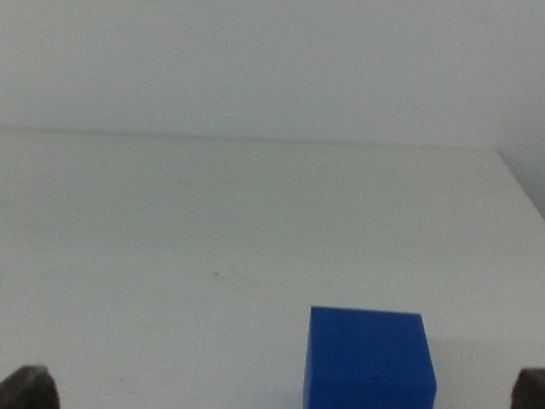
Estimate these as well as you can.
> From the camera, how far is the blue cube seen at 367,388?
28.9 centimetres.
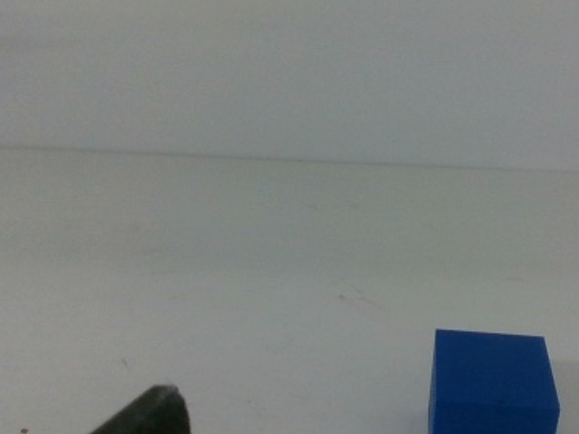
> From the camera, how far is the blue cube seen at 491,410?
27.6 centimetres.
